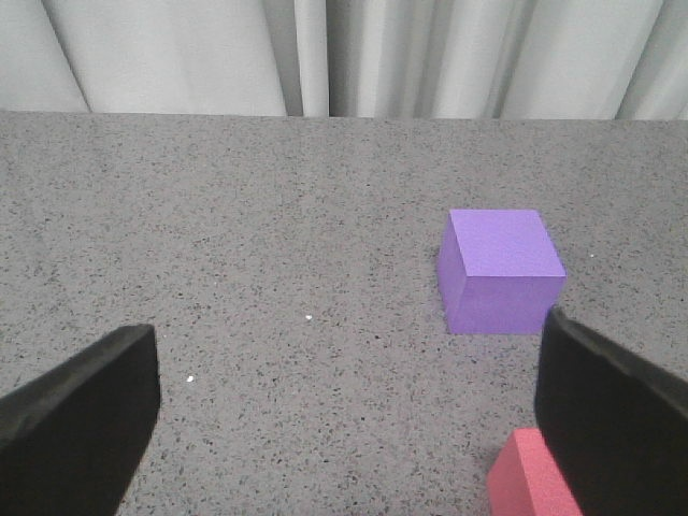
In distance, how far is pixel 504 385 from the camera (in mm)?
328

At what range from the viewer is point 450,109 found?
561 millimetres

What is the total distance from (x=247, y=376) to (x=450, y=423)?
126 millimetres

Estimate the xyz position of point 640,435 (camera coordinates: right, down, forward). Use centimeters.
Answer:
(4.3, 2.9, 7.7)

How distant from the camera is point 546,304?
335 millimetres

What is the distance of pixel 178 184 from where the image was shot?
46.2cm

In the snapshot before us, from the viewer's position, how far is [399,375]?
332mm

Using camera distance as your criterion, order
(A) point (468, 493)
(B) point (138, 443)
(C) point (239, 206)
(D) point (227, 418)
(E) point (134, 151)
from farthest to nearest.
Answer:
1. (E) point (134, 151)
2. (C) point (239, 206)
3. (D) point (227, 418)
4. (A) point (468, 493)
5. (B) point (138, 443)

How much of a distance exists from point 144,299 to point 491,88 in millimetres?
407

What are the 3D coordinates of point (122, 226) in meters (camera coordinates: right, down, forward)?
(-0.178, -0.006, 0.422)

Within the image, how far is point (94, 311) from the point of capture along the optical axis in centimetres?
36.1

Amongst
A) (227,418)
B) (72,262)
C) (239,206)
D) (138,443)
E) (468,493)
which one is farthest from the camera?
(239,206)

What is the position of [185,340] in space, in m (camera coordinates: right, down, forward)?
(-0.105, 0.070, 0.347)

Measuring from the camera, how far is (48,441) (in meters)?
0.070

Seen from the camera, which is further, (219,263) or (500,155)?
(500,155)

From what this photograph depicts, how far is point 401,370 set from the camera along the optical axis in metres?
0.335

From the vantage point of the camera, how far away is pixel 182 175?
0.471 m

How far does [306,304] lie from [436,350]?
95mm

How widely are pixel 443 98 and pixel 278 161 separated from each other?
0.639 feet

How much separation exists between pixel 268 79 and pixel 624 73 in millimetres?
357

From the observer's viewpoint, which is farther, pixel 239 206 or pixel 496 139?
pixel 496 139

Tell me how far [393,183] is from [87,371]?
40.8 cm

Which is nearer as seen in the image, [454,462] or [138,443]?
[138,443]
